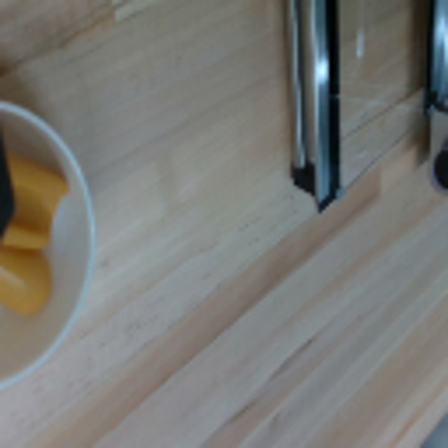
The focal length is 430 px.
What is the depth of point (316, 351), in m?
0.476
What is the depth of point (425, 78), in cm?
46.9
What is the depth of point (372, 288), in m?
0.504
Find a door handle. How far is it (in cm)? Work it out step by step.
Pixel: (313, 33)
Edge pixels: (297, 105), (339, 104)
Size in pixels = √((339 - 297)² + (105 - 104)²) = 42 px
Physical size ≈ 3.4 cm
Depth = focal length × physical size / size in pixels = 430 × 3.4 / 42 = 34.8 cm
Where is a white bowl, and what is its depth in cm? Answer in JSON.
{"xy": [26, 344], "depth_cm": 26.1}
